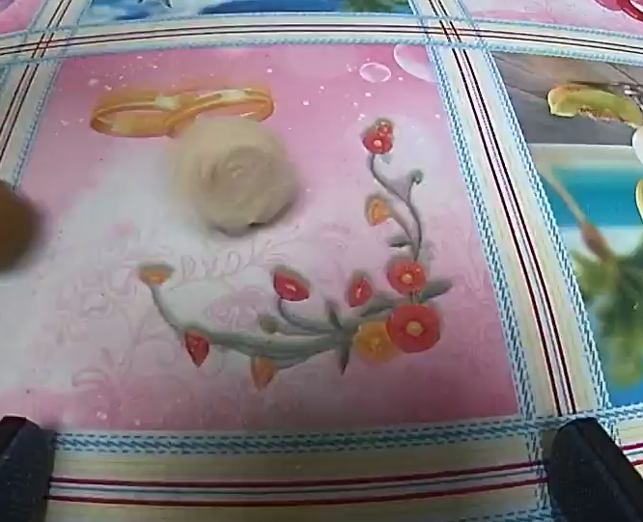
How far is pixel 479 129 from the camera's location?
167 mm

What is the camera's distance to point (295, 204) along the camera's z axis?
14.8 cm

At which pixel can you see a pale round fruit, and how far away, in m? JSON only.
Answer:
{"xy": [231, 177], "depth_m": 0.152}

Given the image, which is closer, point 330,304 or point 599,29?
point 330,304

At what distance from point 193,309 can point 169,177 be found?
0.04 metres

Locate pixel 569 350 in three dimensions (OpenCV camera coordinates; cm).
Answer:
(5.7, 2.0, 12.7)

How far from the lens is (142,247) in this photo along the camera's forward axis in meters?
0.14

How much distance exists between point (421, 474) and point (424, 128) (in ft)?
0.32

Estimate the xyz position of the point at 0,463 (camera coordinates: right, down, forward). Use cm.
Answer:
(-5.4, 3.5, 8.6)

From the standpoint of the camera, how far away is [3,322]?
0.12 metres

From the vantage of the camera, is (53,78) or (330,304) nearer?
(330,304)

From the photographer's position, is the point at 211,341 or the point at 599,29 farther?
the point at 599,29

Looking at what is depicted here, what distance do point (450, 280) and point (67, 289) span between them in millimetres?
90

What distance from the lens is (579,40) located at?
20.1 cm

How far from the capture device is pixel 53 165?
153mm

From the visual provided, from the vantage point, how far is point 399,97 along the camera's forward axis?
0.17 meters

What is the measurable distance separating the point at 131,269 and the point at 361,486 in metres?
0.07

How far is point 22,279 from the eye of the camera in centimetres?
13.1
